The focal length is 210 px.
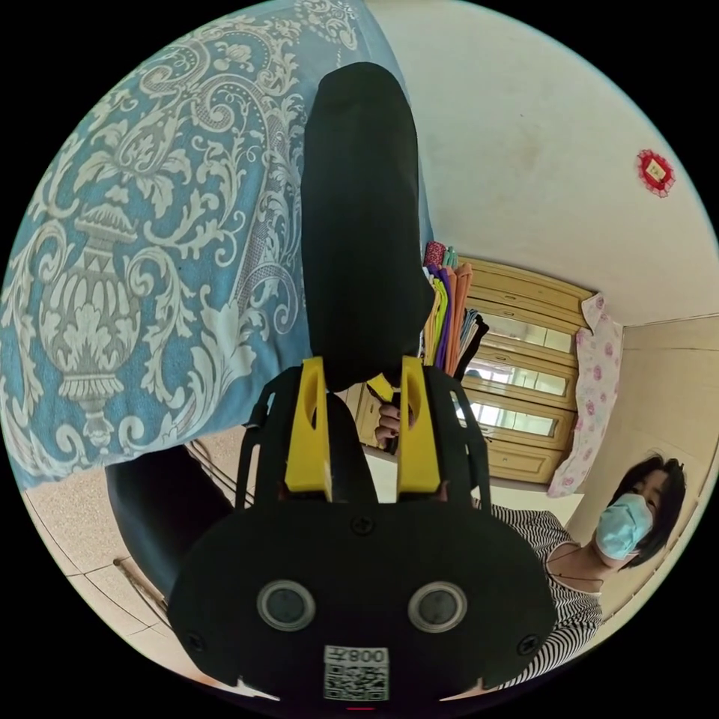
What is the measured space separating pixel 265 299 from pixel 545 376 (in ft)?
6.828

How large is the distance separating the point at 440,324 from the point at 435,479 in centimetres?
63.5

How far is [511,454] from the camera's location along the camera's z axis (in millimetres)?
1608

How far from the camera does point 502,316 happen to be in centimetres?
147.3

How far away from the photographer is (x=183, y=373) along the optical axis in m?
0.114

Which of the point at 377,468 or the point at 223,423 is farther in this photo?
the point at 377,468

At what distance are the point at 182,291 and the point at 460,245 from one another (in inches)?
72.09

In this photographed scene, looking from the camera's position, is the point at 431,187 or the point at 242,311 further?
the point at 431,187

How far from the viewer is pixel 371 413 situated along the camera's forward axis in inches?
80.34

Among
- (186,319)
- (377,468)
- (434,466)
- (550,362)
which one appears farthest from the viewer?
(377,468)

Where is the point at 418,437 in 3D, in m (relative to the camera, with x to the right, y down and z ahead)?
(0.022, 0.027, 0.076)

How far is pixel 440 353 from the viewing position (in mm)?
642

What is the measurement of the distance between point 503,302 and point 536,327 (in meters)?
0.367

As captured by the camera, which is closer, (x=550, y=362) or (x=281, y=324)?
(x=281, y=324)

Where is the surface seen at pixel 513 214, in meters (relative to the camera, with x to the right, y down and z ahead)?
(0.895, -0.894, 0.843)

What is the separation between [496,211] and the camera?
0.885 m

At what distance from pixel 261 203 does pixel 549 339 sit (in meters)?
2.074

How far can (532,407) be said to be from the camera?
147.3 centimetres

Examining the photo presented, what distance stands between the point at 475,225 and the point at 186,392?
1631mm

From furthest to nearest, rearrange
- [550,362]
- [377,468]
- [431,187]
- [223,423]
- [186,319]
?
[377,468], [550,362], [431,187], [223,423], [186,319]

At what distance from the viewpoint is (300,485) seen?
0.062 meters

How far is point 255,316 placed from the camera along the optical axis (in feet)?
0.579

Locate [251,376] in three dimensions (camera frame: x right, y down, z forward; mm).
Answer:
(-104, 10, 181)
